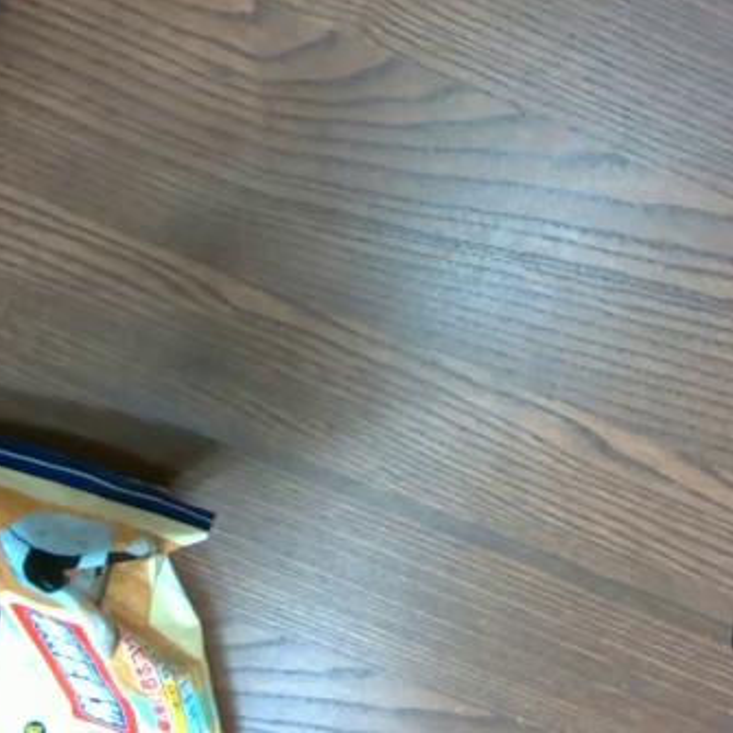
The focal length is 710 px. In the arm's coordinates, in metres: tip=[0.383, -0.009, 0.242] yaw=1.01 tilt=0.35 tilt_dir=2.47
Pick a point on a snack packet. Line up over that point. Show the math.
Snack packet: at (99, 668)
Spot straight below the gripper: (330, 352)
Offset right in the image ≈ -0.103 m
Offset up in the image ≈ -0.135 m
Image right, in the arm's axes = (cos(yaw), sin(yaw)) = (cos(1.01), sin(1.01)) = (0.532, 0.847)
Image up, in the arm's axes = (-sin(yaw), cos(yaw)) = (-0.847, 0.532)
Move = offset right · image right + offset up · image up = -0.103 · (0.532, 0.847) + (-0.135) · (-0.847, 0.532) = (0.060, -0.159) m
Target = tip + move = (0.383, -0.009) + (0.060, -0.159) = (0.443, -0.168) m
Distance to move = √(0.060² + (-0.159)²) = 0.170 m
Already lined up (within 0.02 m)? 0.170 ≥ 0.02, so no
